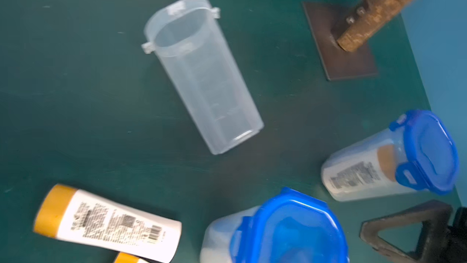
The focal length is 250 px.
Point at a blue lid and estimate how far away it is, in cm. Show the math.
Pixel: (430, 169)
Opposite edges: (420, 110), (429, 190)
Apparent span = √((429 − 420)² + (190 − 110)²) = 81 px
Real span ≈ 7.8 cm
Distance = focal length × real span / apparent span = 250 × 7.8 / 81 = 24.1 cm
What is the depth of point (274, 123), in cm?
35.3
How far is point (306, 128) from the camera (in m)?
0.377
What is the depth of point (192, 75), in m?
0.247
